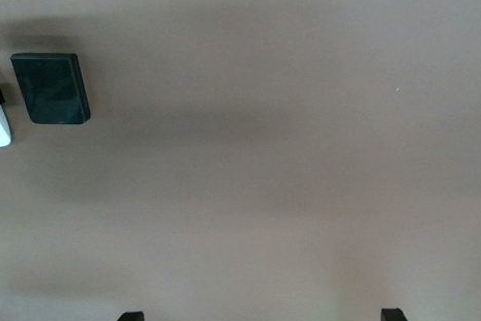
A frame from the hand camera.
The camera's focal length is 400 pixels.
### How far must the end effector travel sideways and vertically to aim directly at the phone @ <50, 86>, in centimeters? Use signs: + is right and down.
-26.8, -12.4

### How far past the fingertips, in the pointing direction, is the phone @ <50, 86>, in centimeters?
32.2

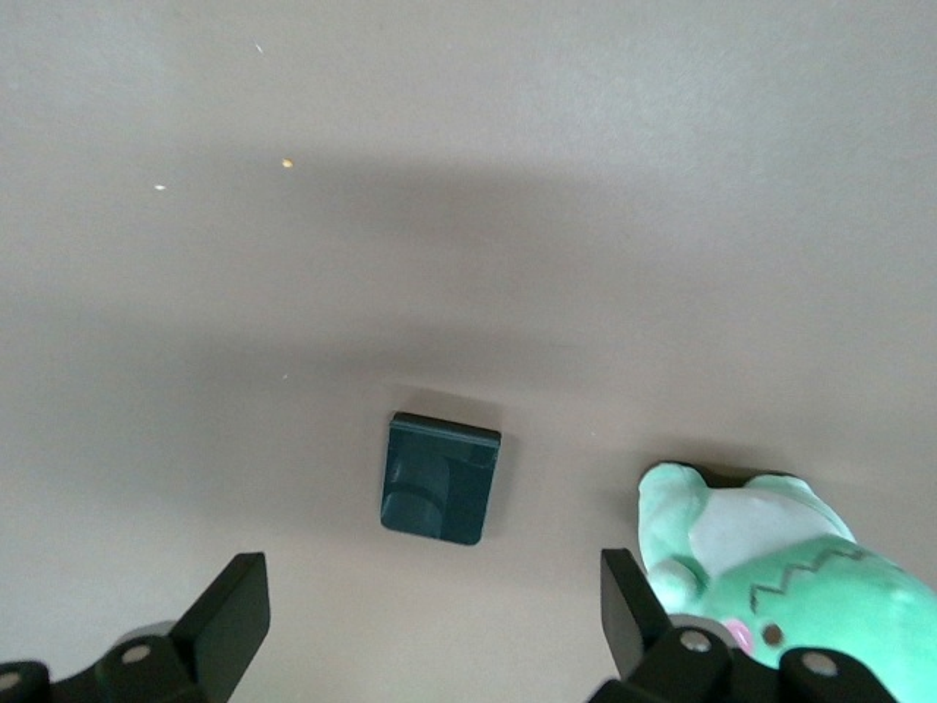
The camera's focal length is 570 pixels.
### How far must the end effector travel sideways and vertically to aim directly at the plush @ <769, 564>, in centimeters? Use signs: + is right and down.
+13.7, +3.7

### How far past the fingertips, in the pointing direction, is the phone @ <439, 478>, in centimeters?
20.4

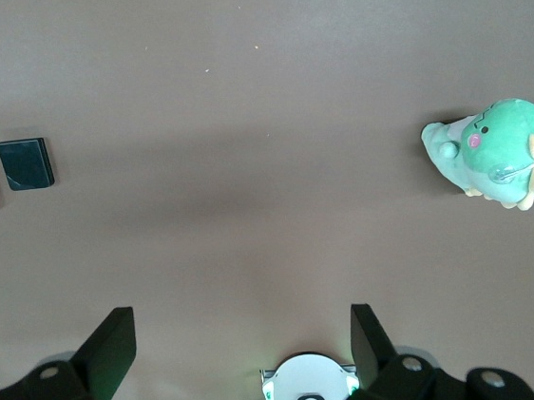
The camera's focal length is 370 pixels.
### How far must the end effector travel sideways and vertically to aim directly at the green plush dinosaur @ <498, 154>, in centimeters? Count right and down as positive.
+27.9, -5.7

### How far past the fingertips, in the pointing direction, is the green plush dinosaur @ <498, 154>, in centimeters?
26.1

